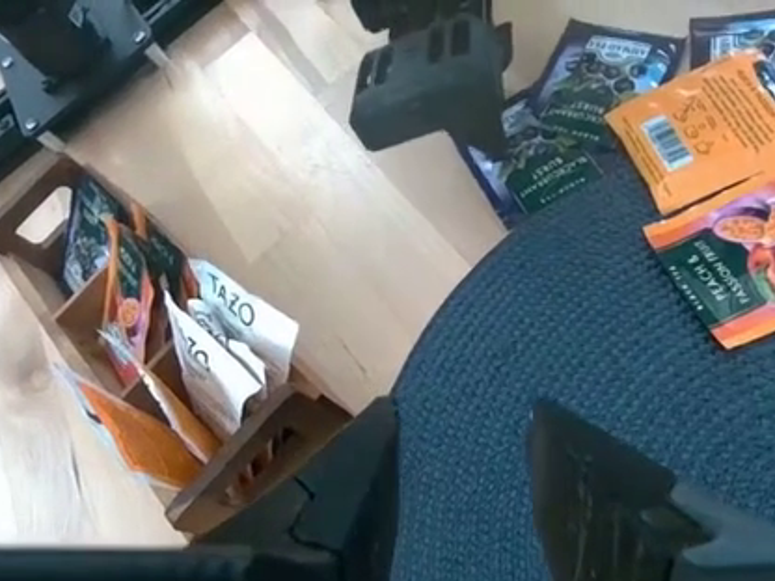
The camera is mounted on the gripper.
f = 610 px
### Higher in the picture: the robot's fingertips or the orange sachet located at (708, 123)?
The orange sachet located at (708, 123).

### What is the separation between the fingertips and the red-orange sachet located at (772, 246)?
Approximately 203 mm.

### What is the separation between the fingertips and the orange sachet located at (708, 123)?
Approximately 240 mm.

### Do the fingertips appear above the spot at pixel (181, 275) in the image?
No.

